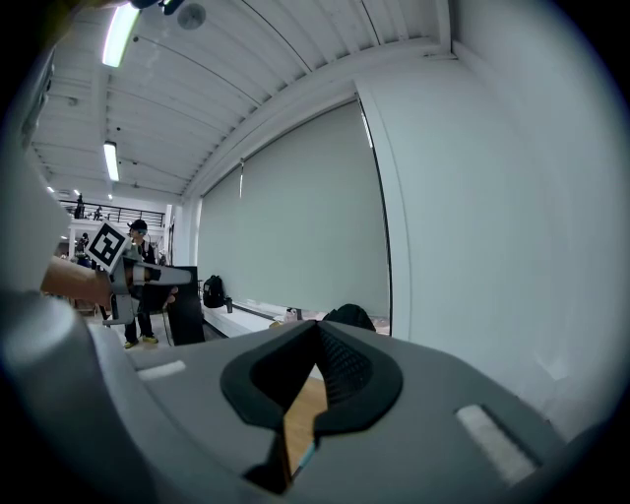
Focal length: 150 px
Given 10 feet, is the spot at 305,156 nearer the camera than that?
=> Yes.
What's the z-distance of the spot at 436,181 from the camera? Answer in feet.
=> Approximately 2.0 feet.
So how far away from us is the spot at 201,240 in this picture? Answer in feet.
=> Approximately 8.3 feet.
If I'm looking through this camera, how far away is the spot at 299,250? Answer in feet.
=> Approximately 4.2 feet.
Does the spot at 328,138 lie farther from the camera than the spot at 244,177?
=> No.
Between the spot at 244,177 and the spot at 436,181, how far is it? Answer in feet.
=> Approximately 7.0 feet.
